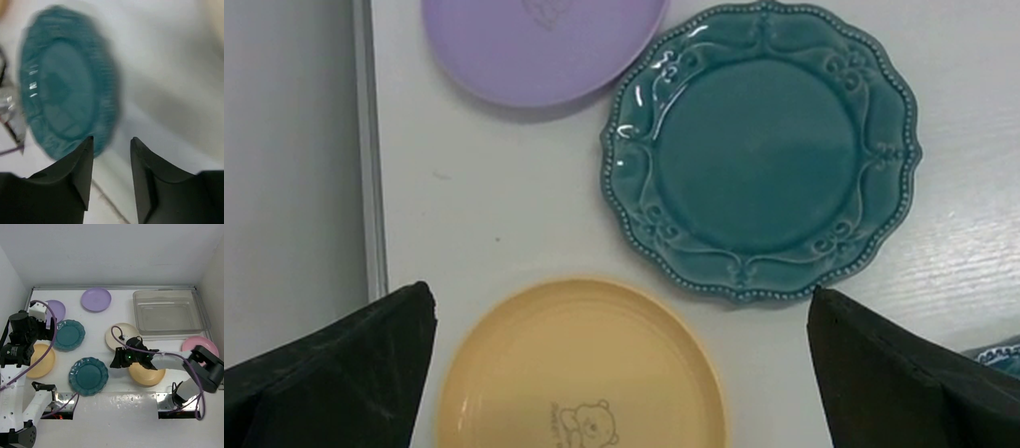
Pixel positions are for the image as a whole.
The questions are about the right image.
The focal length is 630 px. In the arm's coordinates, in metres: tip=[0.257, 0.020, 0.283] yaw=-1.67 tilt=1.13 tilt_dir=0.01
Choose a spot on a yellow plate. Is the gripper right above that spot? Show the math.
Yellow plate: at (581, 432)
Going straight down, the gripper lands at: (735, 350)
Offset right in the image ~ -0.105 m
Offset up in the image ~ -0.053 m
Image right, in the arm's axes = (cos(yaw), sin(yaw)) = (cos(-1.67), sin(-1.67)) = (-0.099, -0.995)
Image up, in the arm's axes = (-sin(yaw), cos(yaw)) = (0.995, -0.099)
Move = offset right * image right + offset up * image up = -0.105 * (-0.099, -0.995) + (-0.053) * (0.995, -0.099) = (-0.042, 0.110) m
New position = tip + move = (0.257, 0.020) + (-0.042, 0.110) = (0.215, 0.130) m
Distance to move = sqrt((-0.042)**2 + 0.110**2) = 0.118 m
Lined up (within 0.02 m)? 0.118 >= 0.02, so no
